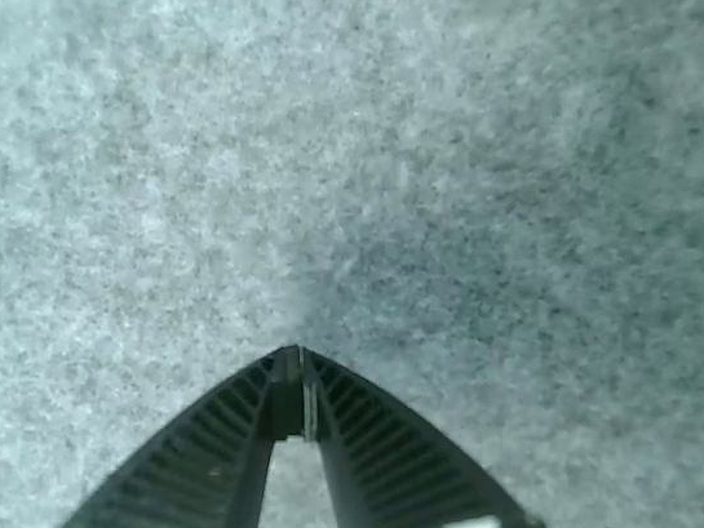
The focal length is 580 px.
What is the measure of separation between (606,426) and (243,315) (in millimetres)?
81

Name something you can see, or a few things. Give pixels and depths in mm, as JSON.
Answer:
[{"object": "bare felt", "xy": [313, 146], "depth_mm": 118}]

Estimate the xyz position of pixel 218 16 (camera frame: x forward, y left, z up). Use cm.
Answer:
(11.4, 2.6, 4.9)

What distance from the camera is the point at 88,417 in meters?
0.135

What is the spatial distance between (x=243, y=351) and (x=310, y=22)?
0.229ft

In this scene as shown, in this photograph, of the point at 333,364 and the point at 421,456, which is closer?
the point at 421,456

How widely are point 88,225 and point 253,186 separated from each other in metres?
0.038

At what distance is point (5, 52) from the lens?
119 millimetres

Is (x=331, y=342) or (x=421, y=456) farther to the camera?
(x=331, y=342)

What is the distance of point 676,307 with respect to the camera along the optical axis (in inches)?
4.70

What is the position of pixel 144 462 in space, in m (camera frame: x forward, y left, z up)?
(0.092, 0.033, -0.031)

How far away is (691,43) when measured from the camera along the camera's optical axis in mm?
109

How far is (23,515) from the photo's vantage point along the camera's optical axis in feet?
0.465

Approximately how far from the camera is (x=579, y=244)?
11.8 cm

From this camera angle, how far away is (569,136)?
4.49 inches

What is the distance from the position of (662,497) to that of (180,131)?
129 mm

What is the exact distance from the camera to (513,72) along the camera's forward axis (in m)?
0.112
